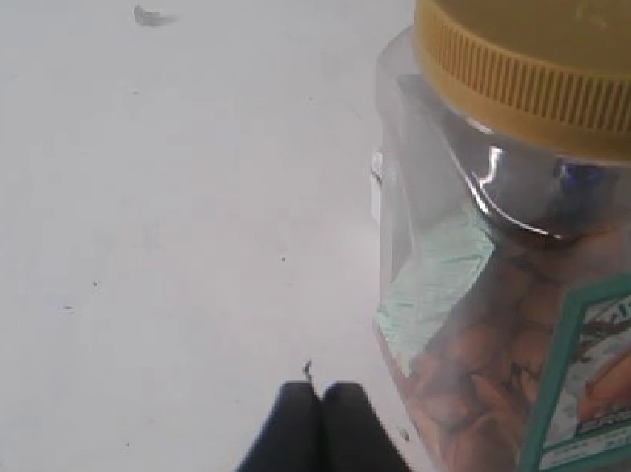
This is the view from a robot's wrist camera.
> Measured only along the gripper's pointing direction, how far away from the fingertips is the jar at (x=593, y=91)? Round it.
4 cm.
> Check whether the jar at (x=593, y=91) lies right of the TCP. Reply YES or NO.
YES.
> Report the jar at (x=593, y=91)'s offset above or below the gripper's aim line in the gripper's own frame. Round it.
Up by 5 cm.
